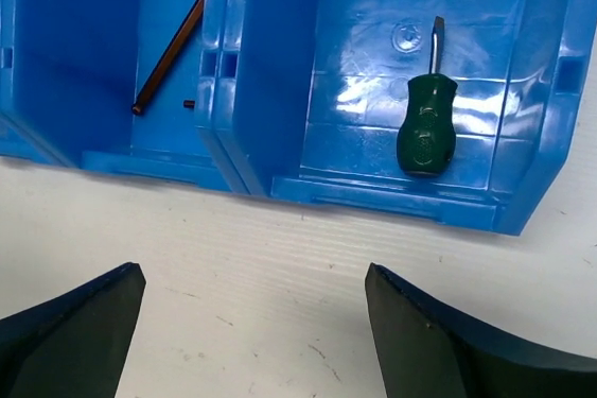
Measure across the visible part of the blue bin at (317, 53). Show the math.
True size ≈ 16.0 cm
Edge pixels: (201, 69), (577, 101)
Size in the image = √((577 - 201)² + (101 - 69)²) = 377 px
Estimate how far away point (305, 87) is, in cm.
28.6
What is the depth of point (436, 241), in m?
0.28
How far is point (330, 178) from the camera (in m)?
0.29
